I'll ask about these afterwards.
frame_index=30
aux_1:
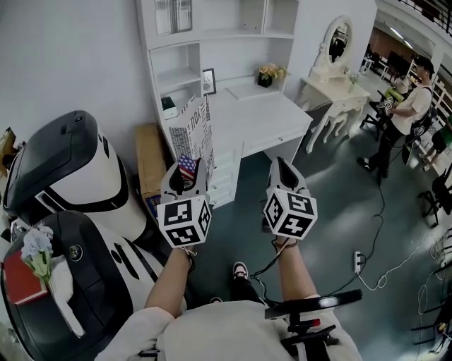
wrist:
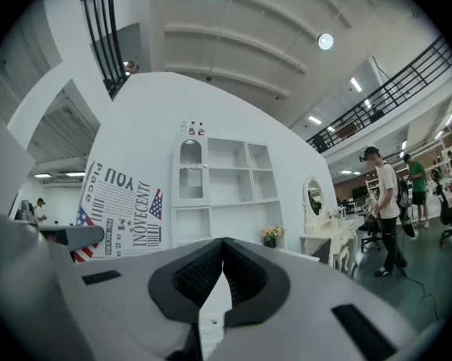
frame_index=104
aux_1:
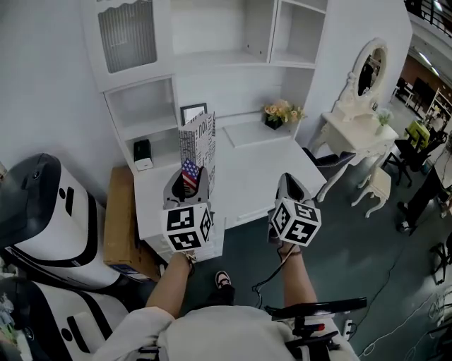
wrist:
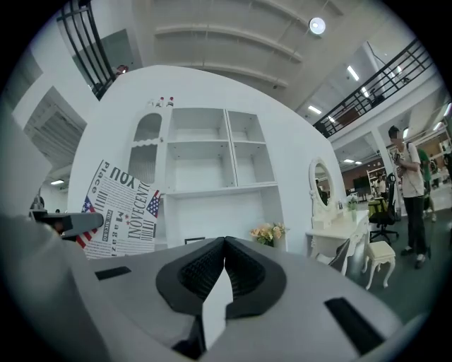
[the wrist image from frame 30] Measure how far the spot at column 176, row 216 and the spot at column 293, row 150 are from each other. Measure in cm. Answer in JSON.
{"answer_cm": 198.9}

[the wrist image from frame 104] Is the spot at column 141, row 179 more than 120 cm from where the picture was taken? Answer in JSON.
{"answer": false}

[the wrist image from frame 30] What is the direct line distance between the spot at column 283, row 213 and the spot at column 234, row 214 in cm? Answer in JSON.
{"answer_cm": 66.1}

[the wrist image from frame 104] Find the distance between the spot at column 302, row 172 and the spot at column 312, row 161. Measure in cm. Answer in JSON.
{"answer_cm": 29.6}

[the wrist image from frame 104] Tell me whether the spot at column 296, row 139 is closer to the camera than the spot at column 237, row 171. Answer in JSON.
{"answer": false}

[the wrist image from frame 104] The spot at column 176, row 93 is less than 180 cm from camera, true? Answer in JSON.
{"answer": true}

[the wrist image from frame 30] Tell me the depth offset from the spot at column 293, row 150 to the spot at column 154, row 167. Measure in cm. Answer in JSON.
{"answer_cm": -87.9}

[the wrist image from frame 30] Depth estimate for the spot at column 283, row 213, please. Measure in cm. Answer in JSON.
{"answer_cm": 133.2}

